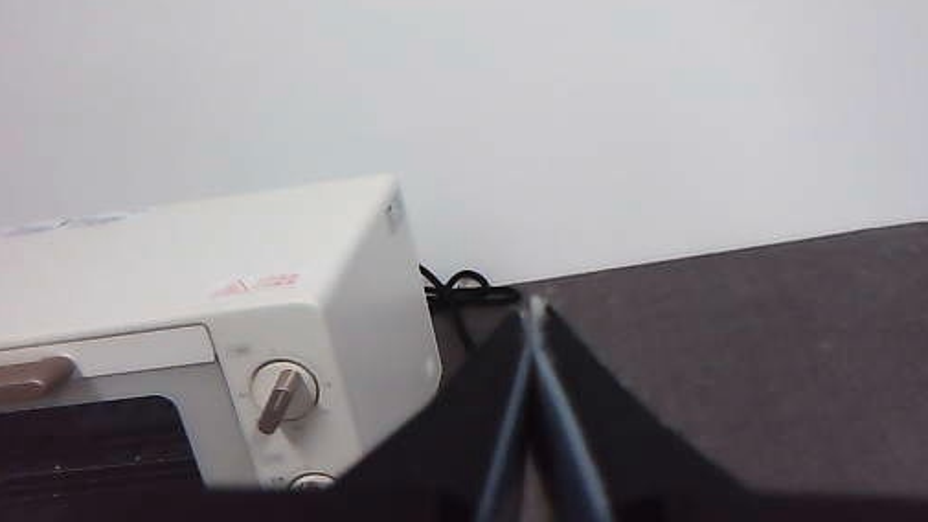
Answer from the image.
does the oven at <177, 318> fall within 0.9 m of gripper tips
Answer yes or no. Yes
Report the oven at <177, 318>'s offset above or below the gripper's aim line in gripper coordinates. 0.163 m down
